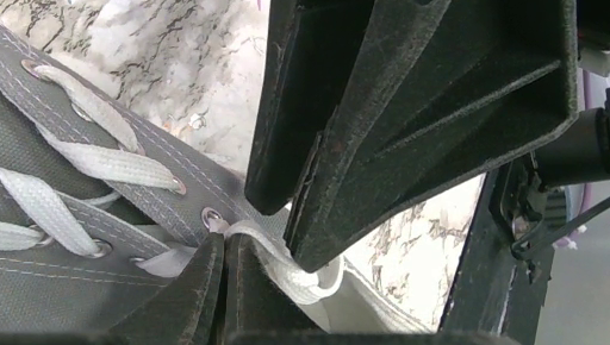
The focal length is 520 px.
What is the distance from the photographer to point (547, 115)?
0.444 feet

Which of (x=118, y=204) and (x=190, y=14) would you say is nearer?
(x=118, y=204)

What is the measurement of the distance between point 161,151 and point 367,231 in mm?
65

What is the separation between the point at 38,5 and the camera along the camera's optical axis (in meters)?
0.182

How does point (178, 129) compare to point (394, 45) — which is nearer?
point (394, 45)

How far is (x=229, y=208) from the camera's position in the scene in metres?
0.163

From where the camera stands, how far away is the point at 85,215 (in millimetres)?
134

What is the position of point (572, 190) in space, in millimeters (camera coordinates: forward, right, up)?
(563, 276, -19)

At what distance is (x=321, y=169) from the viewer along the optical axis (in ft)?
0.412

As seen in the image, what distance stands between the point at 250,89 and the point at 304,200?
5.31 inches

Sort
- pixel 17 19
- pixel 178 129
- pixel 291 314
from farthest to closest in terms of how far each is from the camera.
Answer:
1. pixel 178 129
2. pixel 17 19
3. pixel 291 314

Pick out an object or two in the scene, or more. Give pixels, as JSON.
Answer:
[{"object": "flat white laces", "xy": [104, 156]}]

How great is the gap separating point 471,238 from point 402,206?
0.901 feet

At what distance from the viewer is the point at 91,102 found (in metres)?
0.138

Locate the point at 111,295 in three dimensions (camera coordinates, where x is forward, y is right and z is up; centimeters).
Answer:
(15.1, -5.9, -3.8)

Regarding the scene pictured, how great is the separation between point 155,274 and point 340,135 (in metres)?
0.076

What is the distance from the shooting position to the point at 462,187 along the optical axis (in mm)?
399

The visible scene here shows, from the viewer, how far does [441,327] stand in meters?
0.350
